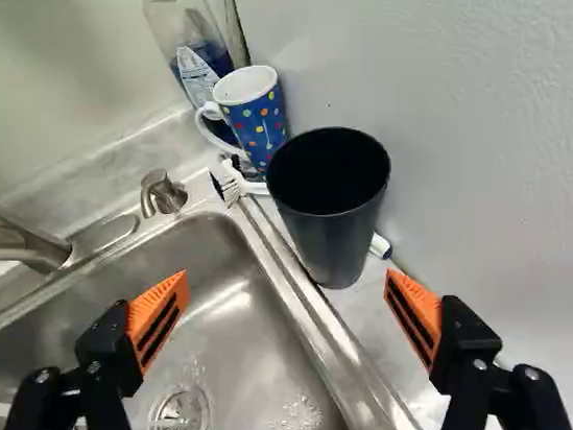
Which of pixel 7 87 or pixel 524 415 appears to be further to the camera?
pixel 7 87

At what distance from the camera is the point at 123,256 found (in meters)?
0.39

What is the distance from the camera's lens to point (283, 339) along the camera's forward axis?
448 mm

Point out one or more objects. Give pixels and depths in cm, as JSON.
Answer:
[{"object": "dotted mug", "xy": [261, 126], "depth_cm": 33.5}, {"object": "faucet", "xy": [8, 243], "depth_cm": 30.4}, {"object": "sink basin", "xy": [255, 377], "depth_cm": 43.8}, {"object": "pale wall", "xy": [494, 167], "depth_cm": 14.1}, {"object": "dark cup", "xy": [336, 241], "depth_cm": 18.4}]

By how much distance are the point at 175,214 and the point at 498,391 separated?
16.71 inches

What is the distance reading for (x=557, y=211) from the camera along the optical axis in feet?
0.40

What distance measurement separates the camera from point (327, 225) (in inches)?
6.42

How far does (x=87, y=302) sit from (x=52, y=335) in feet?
0.28

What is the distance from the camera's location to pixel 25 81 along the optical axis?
1.043 feet

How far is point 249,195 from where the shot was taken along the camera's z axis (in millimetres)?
403

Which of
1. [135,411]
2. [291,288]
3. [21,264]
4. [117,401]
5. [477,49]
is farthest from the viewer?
[135,411]

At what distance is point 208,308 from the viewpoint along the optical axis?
514 mm

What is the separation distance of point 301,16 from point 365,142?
139 millimetres

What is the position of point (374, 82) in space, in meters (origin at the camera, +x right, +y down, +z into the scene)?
(0.066, -0.100, 0.190)

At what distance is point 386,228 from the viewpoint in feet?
0.92

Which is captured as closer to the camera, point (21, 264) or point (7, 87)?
point (7, 87)

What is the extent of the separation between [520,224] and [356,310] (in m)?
0.18

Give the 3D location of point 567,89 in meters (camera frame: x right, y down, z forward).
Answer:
(0.112, -0.050, 0.096)
